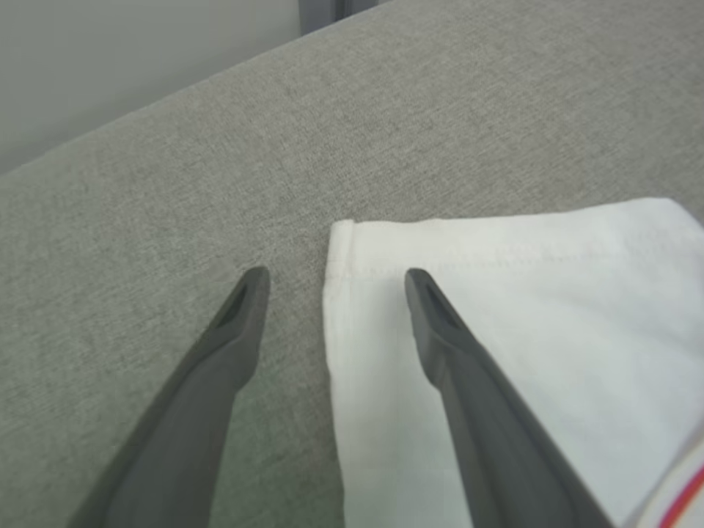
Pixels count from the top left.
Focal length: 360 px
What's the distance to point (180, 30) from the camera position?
14 inches.
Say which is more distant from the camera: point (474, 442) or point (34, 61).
Point (34, 61).
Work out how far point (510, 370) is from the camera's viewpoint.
4 inches.
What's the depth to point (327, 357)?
4 inches.
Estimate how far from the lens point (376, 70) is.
6 inches.
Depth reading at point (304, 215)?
5 inches.
